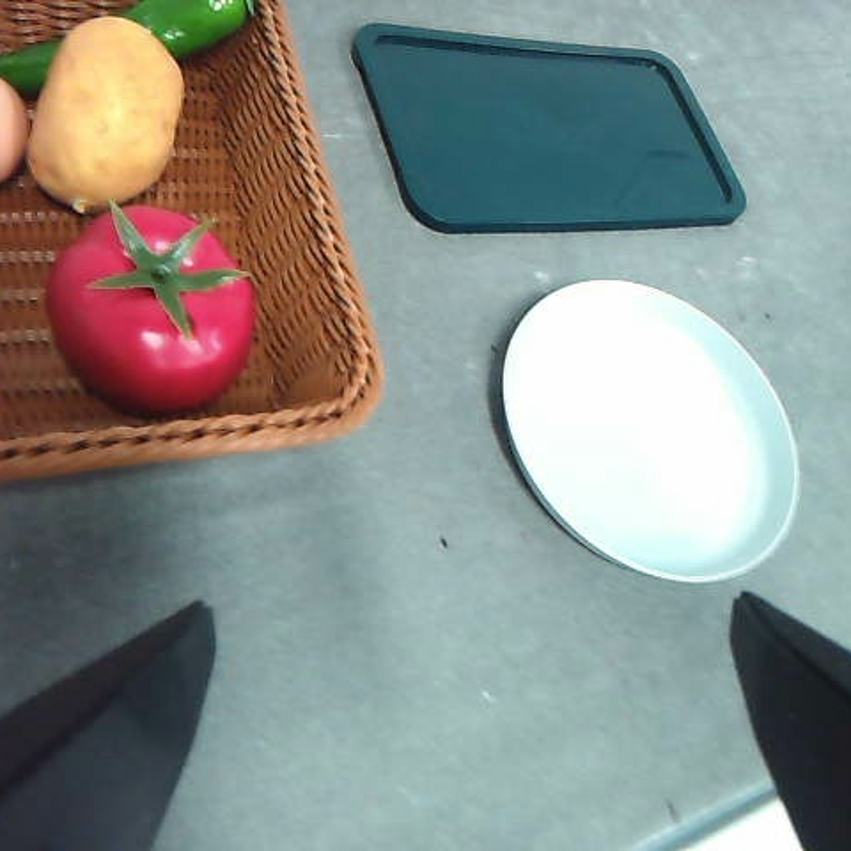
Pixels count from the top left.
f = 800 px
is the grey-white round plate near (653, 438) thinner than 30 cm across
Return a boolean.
True

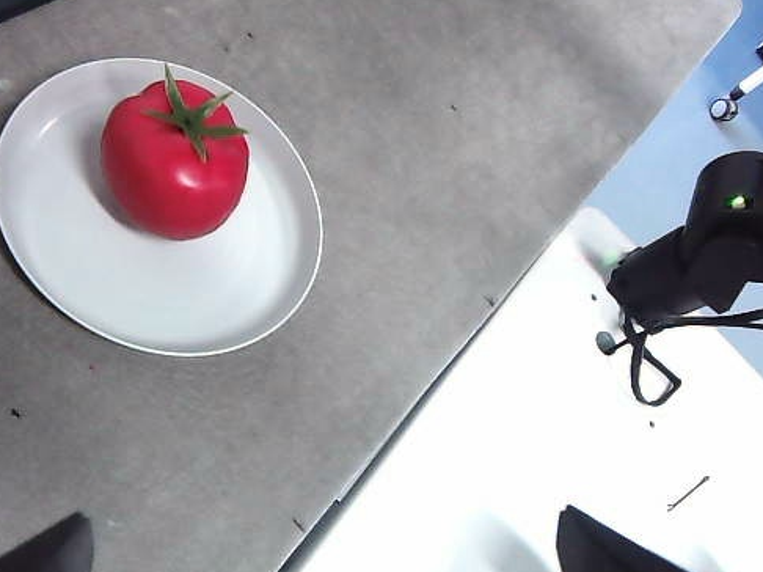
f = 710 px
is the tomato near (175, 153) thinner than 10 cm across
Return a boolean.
True

